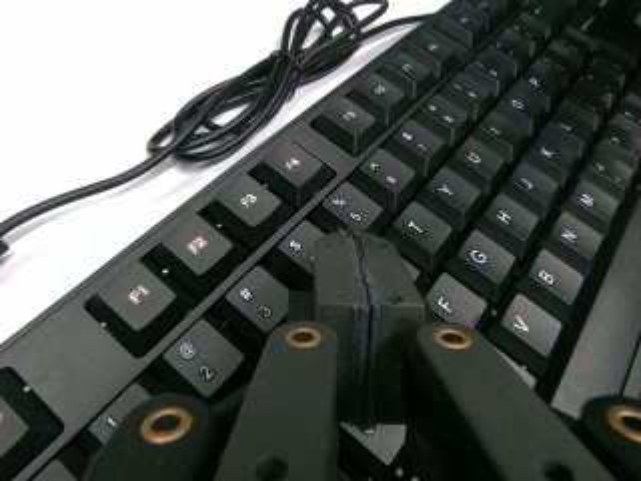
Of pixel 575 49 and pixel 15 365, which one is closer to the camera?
pixel 15 365

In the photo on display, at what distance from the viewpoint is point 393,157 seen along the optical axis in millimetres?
138

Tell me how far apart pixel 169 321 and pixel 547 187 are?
124 mm

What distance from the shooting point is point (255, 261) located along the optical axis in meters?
0.113

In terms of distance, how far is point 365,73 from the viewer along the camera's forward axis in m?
0.160

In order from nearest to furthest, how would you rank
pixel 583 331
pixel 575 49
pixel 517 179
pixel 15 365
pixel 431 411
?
1. pixel 431 411
2. pixel 15 365
3. pixel 583 331
4. pixel 517 179
5. pixel 575 49

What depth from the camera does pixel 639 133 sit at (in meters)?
0.168

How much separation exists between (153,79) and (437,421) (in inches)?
6.47

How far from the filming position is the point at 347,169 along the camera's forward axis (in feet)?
0.447

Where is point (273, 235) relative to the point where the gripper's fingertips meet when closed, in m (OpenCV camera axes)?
(-0.020, -0.009, 0.005)

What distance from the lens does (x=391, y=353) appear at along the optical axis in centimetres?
7.6

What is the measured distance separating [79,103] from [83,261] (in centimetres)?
6.8

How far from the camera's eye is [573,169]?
6.08 inches

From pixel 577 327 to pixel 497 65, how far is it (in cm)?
10.8

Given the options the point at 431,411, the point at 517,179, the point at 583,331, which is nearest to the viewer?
the point at 431,411

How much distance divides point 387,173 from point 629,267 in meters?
0.079

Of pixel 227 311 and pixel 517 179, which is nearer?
pixel 227 311

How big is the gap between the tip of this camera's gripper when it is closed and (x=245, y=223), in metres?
0.030

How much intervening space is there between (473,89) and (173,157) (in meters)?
0.113

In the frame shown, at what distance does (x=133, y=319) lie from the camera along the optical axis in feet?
0.320

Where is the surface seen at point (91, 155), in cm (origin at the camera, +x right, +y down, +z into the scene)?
(-7.9, -2.9, 14.7)

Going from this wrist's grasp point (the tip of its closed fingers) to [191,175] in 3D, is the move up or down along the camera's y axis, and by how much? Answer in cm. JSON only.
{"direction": "up", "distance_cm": 3.0}

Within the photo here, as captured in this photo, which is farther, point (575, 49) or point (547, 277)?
point (575, 49)

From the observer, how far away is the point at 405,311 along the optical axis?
0.074 meters

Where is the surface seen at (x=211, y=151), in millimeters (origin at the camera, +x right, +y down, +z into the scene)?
(-37, -30, 147)

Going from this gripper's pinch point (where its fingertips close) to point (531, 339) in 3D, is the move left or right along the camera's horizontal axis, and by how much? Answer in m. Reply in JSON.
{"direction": "right", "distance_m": 0.048}

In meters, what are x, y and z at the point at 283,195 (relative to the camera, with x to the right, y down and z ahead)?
(-0.011, -0.013, 0.127)
